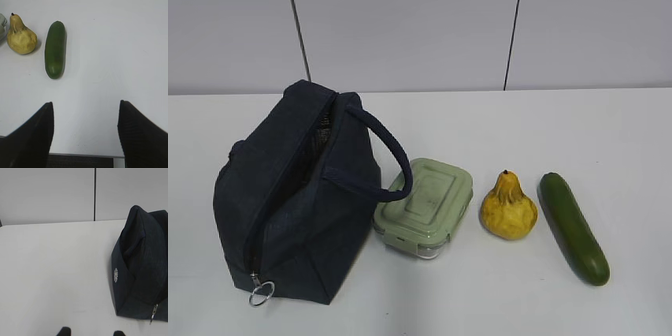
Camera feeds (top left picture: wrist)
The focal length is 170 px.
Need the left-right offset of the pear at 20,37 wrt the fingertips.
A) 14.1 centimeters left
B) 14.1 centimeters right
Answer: A
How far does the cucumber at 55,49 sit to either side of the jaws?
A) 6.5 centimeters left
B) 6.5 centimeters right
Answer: A
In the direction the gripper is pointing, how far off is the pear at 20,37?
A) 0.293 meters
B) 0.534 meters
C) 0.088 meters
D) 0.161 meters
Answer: A
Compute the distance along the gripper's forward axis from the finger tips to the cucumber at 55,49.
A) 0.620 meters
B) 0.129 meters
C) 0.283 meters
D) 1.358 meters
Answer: C
